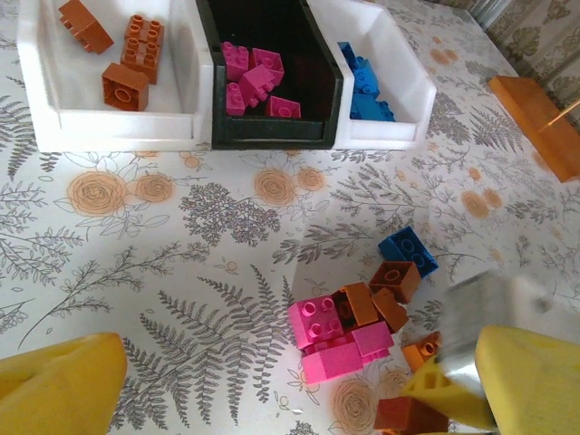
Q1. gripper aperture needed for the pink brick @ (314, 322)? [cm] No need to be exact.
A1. 4 cm

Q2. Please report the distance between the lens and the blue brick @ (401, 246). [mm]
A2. 325 mm

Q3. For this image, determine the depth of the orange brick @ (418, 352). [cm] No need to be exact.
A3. 28 cm

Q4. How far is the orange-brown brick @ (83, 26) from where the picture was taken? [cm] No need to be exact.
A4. 30 cm

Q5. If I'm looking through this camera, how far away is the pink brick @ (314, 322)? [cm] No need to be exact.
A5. 26 cm

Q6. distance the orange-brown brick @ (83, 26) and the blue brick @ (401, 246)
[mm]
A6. 342 mm

